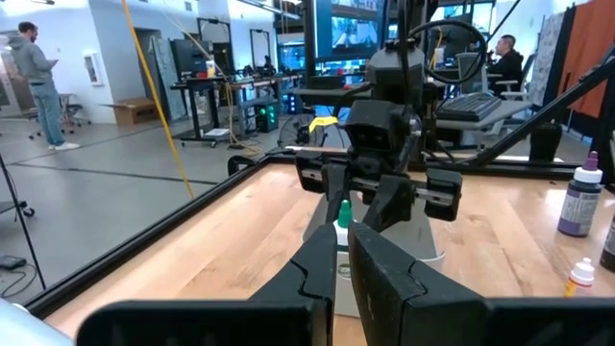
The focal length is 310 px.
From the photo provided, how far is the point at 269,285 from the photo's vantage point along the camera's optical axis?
0.06 m

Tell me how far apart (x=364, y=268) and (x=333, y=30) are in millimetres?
1377

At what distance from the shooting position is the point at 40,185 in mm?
3273

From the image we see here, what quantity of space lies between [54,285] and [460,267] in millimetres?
488

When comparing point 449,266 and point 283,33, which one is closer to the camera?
point 449,266

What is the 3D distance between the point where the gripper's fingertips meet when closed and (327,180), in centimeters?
24.0

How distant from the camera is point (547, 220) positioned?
488 millimetres

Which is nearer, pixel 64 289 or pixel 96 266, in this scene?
pixel 64 289

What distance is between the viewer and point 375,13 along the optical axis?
1.53 metres

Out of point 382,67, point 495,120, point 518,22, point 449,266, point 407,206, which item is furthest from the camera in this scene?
point 518,22

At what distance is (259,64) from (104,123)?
3436 millimetres

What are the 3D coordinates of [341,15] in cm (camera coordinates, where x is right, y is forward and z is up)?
(13.5, 132.6, 68.8)

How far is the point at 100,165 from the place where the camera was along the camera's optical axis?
3874mm

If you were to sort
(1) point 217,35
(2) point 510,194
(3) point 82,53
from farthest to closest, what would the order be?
(3) point 82,53
(1) point 217,35
(2) point 510,194

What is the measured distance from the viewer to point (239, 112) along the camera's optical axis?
4926 mm

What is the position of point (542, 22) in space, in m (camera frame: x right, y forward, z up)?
(2.964, 3.927, 1.963)

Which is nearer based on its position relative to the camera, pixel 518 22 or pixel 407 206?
pixel 407 206

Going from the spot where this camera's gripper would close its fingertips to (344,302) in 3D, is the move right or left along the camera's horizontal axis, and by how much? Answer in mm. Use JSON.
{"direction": "right", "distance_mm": 25}

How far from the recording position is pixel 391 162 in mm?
336

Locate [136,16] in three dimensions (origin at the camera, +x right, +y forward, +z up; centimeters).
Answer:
(-285.8, 508.5, 263.5)

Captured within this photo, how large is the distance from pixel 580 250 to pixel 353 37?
1.25 m

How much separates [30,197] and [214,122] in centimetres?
261.6

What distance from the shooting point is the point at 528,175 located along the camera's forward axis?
2.161 feet

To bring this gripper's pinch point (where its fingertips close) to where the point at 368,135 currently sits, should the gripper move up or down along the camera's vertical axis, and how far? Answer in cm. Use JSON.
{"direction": "up", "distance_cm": 6.2}

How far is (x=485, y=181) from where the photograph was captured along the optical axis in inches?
25.77

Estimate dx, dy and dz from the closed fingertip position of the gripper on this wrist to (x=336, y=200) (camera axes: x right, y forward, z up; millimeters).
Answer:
(18, 219, -6)

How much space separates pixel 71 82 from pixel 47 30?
34.38 inches
